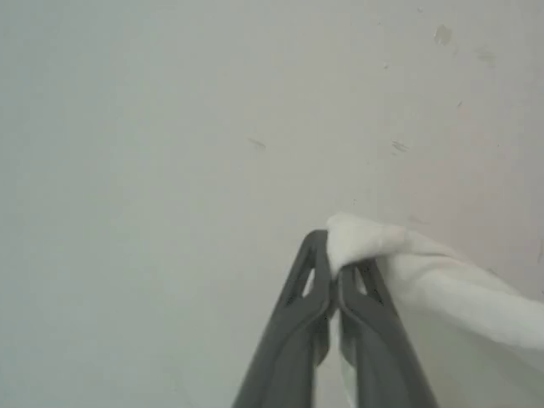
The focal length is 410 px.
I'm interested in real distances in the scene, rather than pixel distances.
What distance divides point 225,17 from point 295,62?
0.067m

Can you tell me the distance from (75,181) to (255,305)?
6.71 inches

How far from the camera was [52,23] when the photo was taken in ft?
1.039

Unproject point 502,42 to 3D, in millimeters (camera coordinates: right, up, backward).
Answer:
(185, 131, -297)

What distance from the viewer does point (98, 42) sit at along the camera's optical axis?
32.1 cm

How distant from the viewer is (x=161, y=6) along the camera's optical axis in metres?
0.316

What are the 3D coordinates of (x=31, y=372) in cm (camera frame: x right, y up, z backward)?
(-19.6, -13.9, -37.6)

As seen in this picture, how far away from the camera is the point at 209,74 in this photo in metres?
0.321

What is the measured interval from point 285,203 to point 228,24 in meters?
0.146

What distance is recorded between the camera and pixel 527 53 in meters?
0.298

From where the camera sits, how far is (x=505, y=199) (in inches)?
13.57

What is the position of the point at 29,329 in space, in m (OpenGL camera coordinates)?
(-0.189, -0.099, -0.361)

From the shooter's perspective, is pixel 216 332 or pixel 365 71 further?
pixel 216 332

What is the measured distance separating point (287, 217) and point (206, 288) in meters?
0.090

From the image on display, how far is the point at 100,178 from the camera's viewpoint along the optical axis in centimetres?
31.9

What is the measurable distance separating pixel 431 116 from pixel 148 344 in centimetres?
30.4

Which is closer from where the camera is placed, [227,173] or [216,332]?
[227,173]

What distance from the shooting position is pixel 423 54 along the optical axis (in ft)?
0.976

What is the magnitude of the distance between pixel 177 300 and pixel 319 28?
0.248 meters

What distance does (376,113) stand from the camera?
1.019 ft

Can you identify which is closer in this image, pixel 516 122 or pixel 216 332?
pixel 516 122
